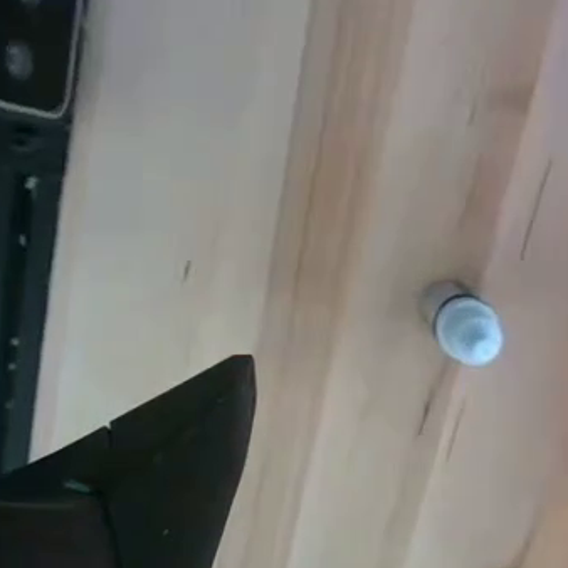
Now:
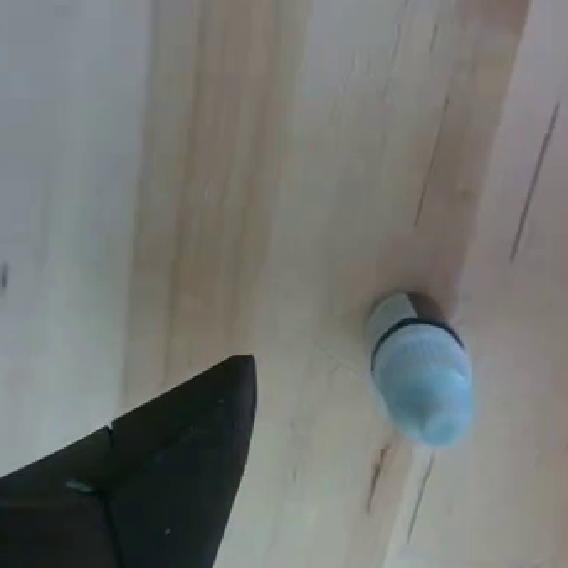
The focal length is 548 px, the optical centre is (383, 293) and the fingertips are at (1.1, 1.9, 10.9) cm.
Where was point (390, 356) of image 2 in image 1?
[448, 315]
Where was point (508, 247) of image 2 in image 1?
[517, 255]
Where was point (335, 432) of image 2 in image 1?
[399, 377]
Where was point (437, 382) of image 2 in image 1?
[480, 327]
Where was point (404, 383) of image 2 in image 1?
[458, 329]
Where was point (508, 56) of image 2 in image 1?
[519, 127]
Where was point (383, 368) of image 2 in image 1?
[443, 323]
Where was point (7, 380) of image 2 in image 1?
[180, 340]
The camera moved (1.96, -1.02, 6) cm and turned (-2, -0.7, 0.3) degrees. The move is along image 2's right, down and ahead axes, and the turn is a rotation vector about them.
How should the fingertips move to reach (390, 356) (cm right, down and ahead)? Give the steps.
Match in image 1: (448, 315)
Lens distortion: small
With the camera's turn undone = (448, 315) rotated by (2, 0.7, -0.3) degrees = (455, 296)
Shift in x = 455 - 390 = 65 px
Pixels from centre = 455 - 383 = 72 px
Depth = (focal length * move right - pixels from centre * move ahead) / shift = (548 * 1.96 - 72 * 6) / 65 = (1074.08 - 432) / 65 = 642.08 / 65 = 9.9 cm
Right of the camera = (x - centre x) * depth / focal length = (390 - 383) * 9.9 / 548 = 0.1 cm
Down from the camera = (y - centre y) * depth / focal length = (356 - 293) * 9.9 / 548 = 1.1 cm
Offset = (right, down, depth) - fingertips = (0.1, 1.1, 9.9) - (1.1, 1.9, 10.9) = (-1.0, -0.8, -1.0) cm
Between the fingers? maybe
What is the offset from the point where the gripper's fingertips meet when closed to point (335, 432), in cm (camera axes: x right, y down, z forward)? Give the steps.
Match in image 1: (399, 377)
Lens distortion: small
With the camera's turn undone = (399, 377) rotated by (2, 0.7, -0.3) degrees = (406, 357)
Shift in y = 357 - 432 = -75 px
Pixels from centre = 357 - 293 = 64 px
Depth = (focal length * move down - pixels from centre * move ahead) / shift = (548 * (-1.02) - 64 * 6) / (-75) = (-558.96 - 384) / (-75) = -942.96 / (-75) = 12.6 cm
Right of the camera = (x - centre x) * depth / focal length = (335 - 383) * 12.6 / 548 = -1.1 cm
Down from the camera = (y - centre y) * depth / focal length = (432 - 293) * 12.6 / 548 = 3.2 cm
Offset = (right, down, depth) - fingertips = (-1.1, 3.2, 12.6) - (1.1, 1.9, 10.9) = (-2.2, 1.3, 1.7) cm
Between the fingers? no
